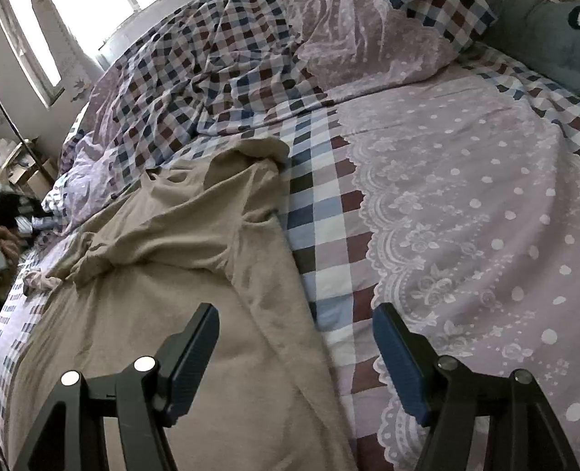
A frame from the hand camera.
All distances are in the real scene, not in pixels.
Q1. What is the distance between point x=203, y=385 and point x=320, y=354, measured point to point?
A1. 3.2 in

Q2. distance point x=143, y=80 and point x=202, y=271
A2. 26.0 in

Q3. Calculate the distance from point x=272, y=360 to point x=272, y=7.
A3. 30.3 in

Q4. For point x=272, y=360 and point x=143, y=80, whose distance to the camera is larger?
A4. point x=143, y=80

Q5. Along the viewing direction, how far away is point x=272, y=7?
A5. 21.5 in

Q6. I'm checking: point x=203, y=385 further than 10 in from the camera?
A6. no

